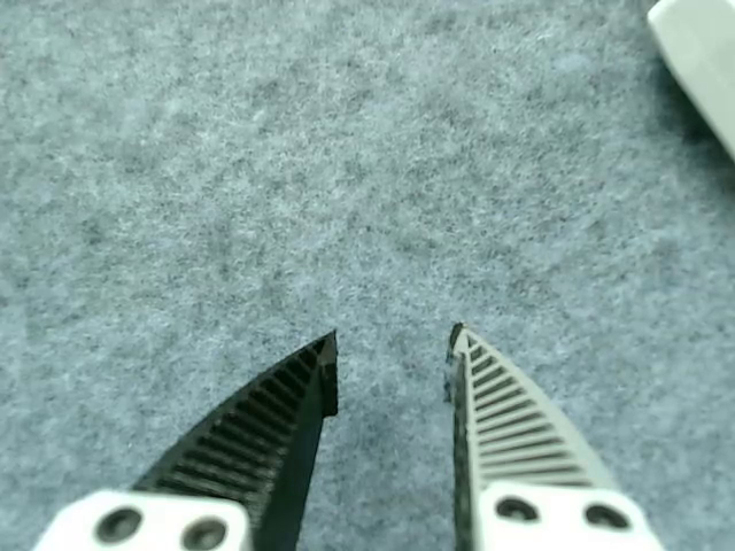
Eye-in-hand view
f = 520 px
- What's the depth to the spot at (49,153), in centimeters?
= 14.2
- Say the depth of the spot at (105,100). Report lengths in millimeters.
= 142
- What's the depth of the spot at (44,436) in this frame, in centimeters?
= 13.6
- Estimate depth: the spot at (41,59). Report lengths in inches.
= 5.7
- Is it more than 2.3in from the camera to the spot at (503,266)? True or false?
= True.
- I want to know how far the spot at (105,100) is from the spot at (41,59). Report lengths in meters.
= 0.023
